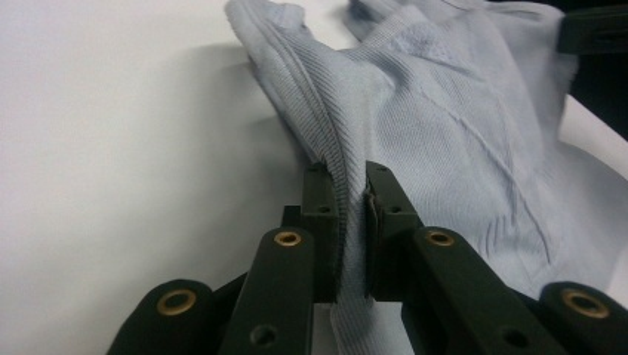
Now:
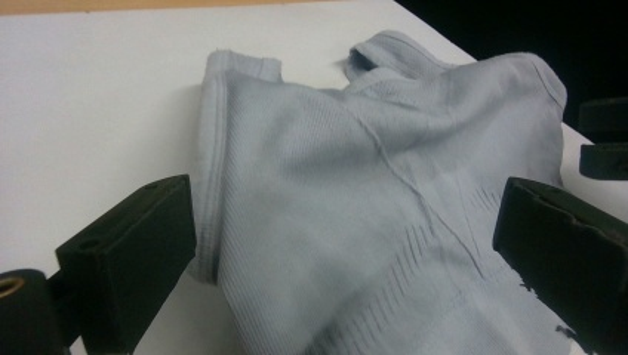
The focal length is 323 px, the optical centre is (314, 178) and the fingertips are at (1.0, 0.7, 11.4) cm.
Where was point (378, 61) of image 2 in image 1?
[378, 7]
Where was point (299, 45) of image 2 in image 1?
out of view
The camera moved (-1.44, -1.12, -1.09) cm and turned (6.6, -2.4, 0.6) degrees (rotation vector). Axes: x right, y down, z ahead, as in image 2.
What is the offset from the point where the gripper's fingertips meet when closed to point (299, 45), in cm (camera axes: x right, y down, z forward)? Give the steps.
Match in image 1: out of view, so can't triangulate
Depth ≈ 32.4 cm
Right of the camera ≈ -1.4 cm
Down from the camera ≈ -13.5 cm
From the fingertips = (right, down, depth) − fingertips = (-1.4, -13.5, 32.4) − (1.0, 0.7, 11.4) = (-2.4, -14.2, 21.0) cm
Between the fingers? no
